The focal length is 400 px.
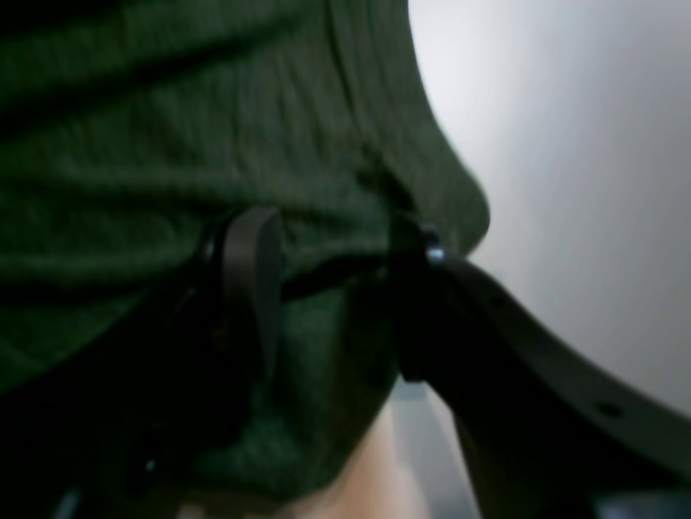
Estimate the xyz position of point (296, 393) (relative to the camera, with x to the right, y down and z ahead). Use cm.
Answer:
(-1.4, 3.8, 11.3)

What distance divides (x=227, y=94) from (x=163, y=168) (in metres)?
0.031

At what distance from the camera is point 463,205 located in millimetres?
131

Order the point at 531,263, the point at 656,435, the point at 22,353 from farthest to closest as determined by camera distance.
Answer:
the point at 531,263 → the point at 22,353 → the point at 656,435

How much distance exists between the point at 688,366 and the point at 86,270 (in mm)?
214

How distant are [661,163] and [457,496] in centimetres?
15.8

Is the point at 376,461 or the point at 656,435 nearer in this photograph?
the point at 656,435

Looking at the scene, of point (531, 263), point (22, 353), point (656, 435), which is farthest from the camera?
point (531, 263)

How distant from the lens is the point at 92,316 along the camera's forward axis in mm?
113

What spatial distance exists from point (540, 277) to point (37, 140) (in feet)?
0.572

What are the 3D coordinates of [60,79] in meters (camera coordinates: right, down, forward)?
(-0.086, -0.054, 0.115)

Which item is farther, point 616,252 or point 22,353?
point 616,252

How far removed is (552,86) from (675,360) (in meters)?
0.119

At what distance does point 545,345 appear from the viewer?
6.5 centimetres

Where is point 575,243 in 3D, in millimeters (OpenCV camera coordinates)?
(89, -6, 156)

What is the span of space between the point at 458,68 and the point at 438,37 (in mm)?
16

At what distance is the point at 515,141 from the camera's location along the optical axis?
16.1 centimetres

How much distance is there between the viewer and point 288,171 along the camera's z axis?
12.5 cm

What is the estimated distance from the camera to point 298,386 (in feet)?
0.371

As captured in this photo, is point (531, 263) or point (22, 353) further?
point (531, 263)

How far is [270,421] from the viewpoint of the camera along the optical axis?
113 millimetres

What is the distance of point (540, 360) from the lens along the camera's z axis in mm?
61

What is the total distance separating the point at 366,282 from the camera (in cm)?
12.4
